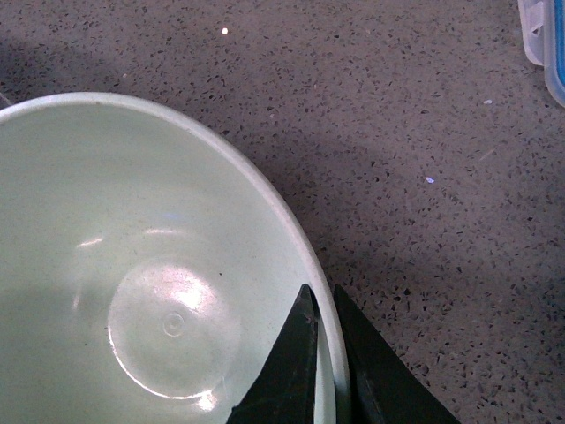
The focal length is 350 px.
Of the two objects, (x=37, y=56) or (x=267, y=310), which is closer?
(x=267, y=310)

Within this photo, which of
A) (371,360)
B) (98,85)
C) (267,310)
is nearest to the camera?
(371,360)

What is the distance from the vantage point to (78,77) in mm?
177

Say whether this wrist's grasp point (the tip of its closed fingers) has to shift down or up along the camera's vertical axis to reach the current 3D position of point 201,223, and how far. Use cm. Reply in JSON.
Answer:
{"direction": "up", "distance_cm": 2.0}

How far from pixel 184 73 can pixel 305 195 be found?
90 millimetres

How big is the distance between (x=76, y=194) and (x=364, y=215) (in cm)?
11.6

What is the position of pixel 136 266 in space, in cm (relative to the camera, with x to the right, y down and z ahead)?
(-5.7, 1.9, 13.5)

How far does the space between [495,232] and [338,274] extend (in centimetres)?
7.6

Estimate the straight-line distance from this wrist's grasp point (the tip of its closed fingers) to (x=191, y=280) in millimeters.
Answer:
54

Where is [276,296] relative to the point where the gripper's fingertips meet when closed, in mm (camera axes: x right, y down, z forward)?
(-10, 4, 16)

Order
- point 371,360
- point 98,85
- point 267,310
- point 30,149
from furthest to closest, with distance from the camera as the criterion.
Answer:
point 98,85 → point 267,310 → point 30,149 → point 371,360

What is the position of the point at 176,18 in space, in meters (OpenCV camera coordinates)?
(-0.058, -0.108, 0.191)

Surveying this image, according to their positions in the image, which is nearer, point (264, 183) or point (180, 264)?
point (264, 183)

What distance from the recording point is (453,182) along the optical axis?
16.7 centimetres

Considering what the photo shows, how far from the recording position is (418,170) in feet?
0.552

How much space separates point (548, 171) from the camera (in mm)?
170

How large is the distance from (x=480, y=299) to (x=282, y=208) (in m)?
0.119

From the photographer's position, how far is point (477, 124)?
0.581ft

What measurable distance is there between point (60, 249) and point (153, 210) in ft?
0.122

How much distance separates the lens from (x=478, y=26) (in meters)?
0.196

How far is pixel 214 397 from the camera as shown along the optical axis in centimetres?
12.7

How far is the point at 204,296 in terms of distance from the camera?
13.2 cm

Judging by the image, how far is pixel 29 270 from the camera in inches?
4.89

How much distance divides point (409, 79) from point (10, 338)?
208mm

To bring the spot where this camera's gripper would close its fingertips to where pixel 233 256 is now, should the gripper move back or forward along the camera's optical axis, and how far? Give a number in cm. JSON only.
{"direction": "forward", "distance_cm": 2.5}

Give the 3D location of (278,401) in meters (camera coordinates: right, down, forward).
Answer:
(-0.001, 0.032, 0.061)

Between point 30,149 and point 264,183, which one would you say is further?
point 30,149
